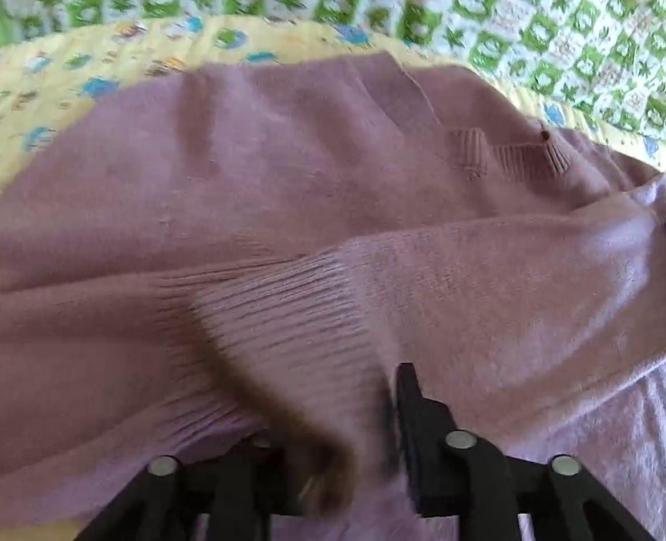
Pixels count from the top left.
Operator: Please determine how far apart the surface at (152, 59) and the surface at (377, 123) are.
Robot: approximately 19.6 cm
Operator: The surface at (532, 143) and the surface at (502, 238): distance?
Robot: approximately 8.3 cm
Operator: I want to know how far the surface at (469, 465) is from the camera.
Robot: approximately 6.4 cm
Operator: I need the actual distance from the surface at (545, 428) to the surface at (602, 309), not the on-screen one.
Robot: approximately 8.6 cm
